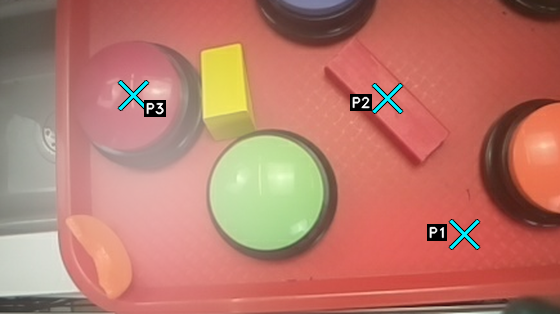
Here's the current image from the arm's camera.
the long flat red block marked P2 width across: 3.0 centimetres
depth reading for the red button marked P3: 26.0 centimetres
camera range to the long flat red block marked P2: 27.7 centimetres
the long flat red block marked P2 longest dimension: 8.9 centimetres
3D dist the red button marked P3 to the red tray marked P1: 23.4 centimetres
